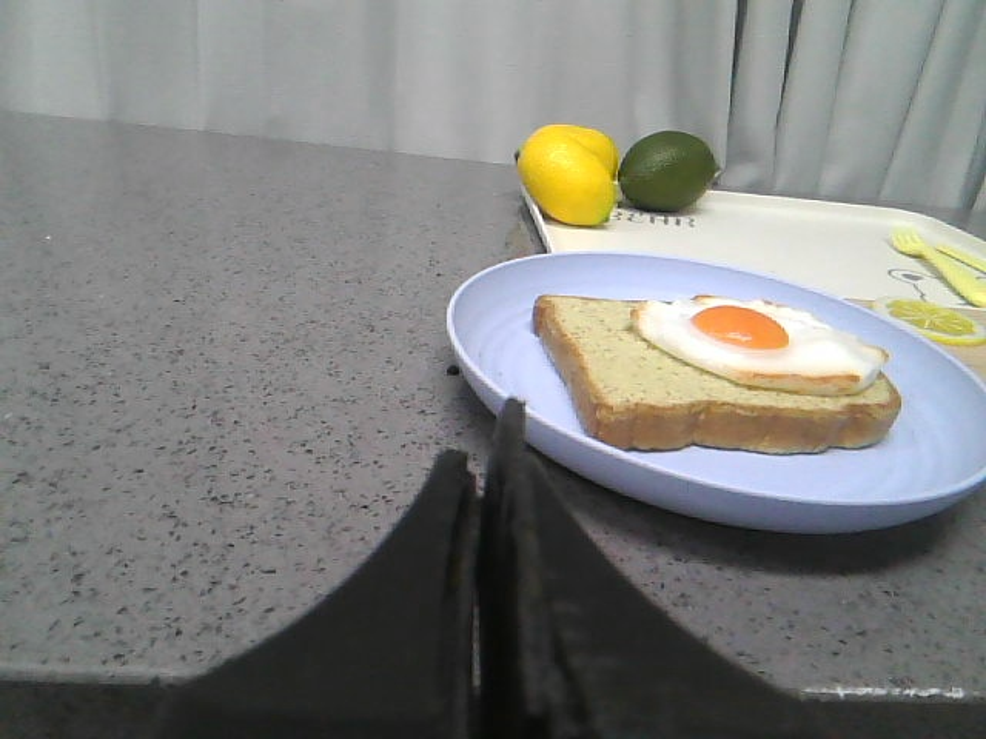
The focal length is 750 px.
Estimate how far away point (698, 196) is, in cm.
63.5
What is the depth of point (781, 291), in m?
0.404
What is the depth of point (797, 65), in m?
0.748
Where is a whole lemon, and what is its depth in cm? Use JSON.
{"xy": [566, 162], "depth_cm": 54.8}
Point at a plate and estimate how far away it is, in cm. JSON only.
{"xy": [929, 462], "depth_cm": 29.4}
